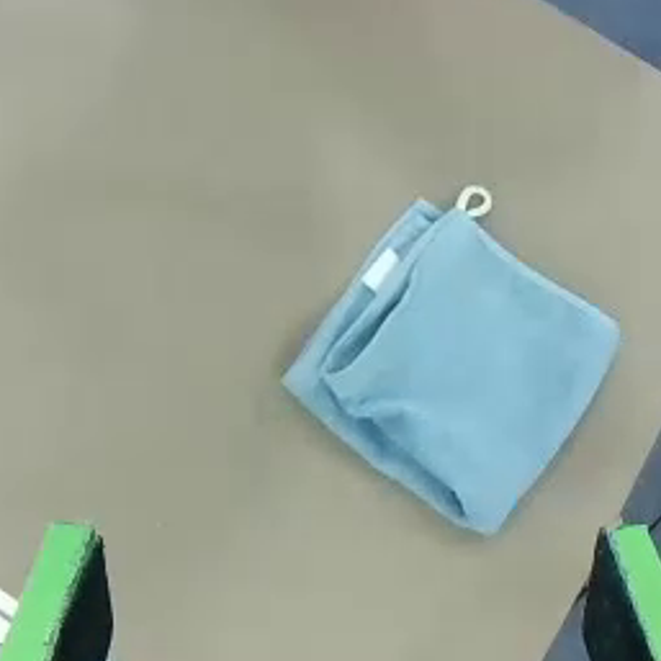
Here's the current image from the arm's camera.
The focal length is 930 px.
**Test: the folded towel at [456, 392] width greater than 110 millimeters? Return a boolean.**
true

